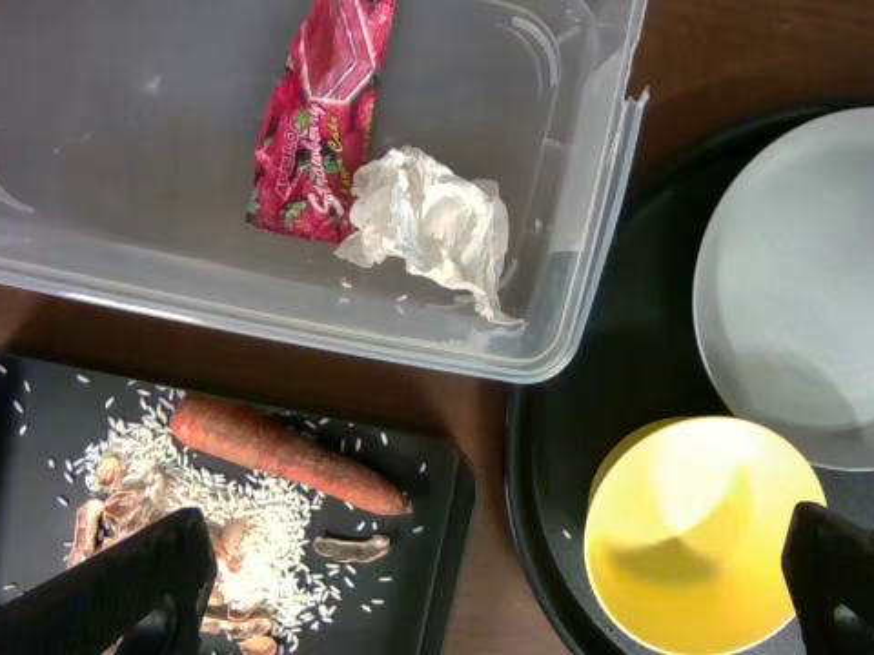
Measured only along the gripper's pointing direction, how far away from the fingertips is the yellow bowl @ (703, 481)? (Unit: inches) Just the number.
7.2
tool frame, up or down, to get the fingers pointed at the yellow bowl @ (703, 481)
down
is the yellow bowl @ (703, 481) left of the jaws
no
